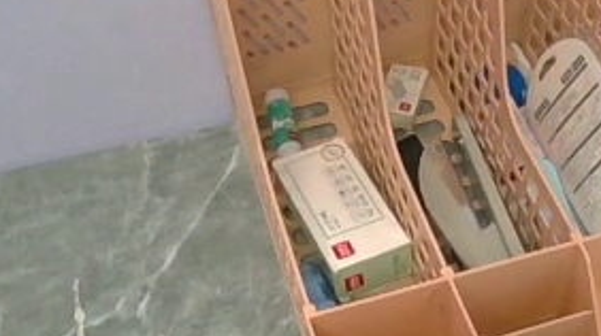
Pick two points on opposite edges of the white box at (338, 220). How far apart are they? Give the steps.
Physical size ≈ 5.4 cm
Edges: (310, 234), (383, 199)
Apparent size = √((383 - 310)² + (234 - 199)²) = 81 px
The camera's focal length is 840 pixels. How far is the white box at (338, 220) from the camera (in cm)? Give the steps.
Depth = focal length · physical size / apparent size = 840 · 5.4 / 81 = 56.0 cm
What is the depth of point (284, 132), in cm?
62.3
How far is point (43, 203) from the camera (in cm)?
60.7
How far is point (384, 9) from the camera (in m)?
0.615
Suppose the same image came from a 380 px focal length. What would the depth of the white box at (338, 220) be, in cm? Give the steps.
Depth = focal length · physical size / apparent size = 380 · 5.4 / 81 = 25.3 cm
